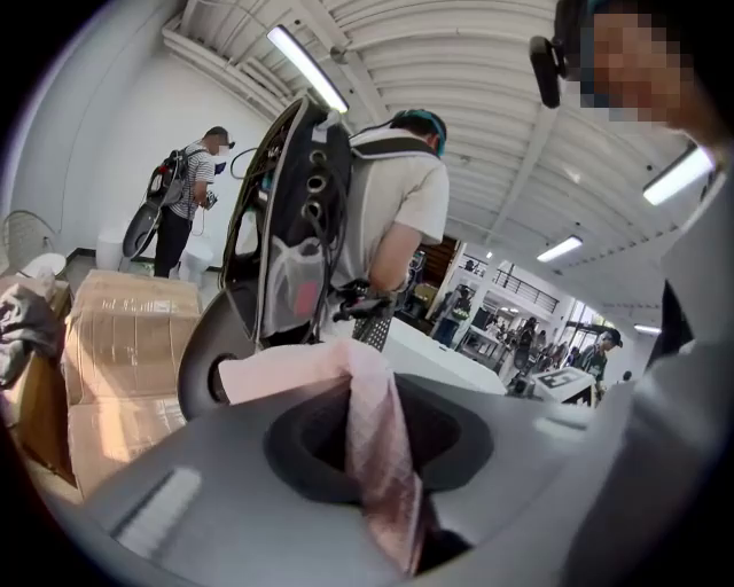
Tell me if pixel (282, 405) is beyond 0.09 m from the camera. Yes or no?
No

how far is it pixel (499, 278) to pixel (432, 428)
5.15 m

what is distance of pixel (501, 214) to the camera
2.30 m

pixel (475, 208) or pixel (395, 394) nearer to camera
Pixel (395, 394)

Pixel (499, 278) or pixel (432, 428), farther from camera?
Pixel (499, 278)

